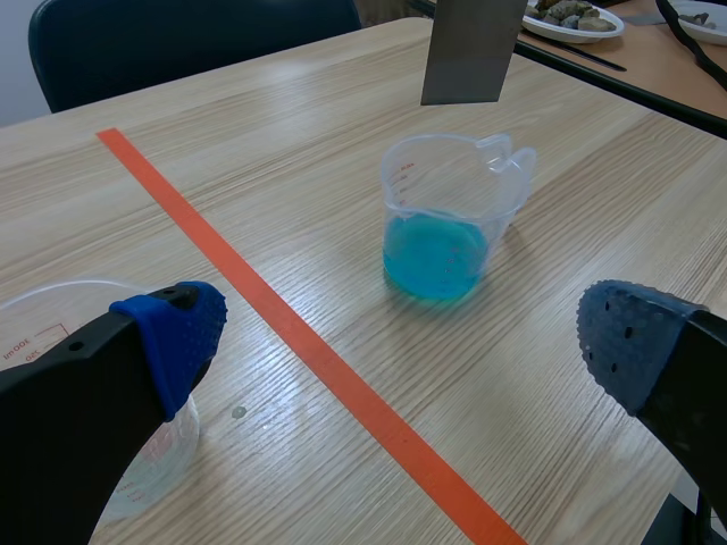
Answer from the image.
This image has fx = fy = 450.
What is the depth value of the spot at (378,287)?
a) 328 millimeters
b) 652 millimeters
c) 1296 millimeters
a) 328 millimeters
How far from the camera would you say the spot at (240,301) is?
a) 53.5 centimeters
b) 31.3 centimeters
b) 31.3 centimeters
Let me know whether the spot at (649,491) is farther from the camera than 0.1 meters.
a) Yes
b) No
a) Yes
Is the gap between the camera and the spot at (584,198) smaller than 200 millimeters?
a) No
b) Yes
a) No
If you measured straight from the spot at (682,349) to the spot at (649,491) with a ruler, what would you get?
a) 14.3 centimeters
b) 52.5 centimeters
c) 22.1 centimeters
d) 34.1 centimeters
c) 22.1 centimeters
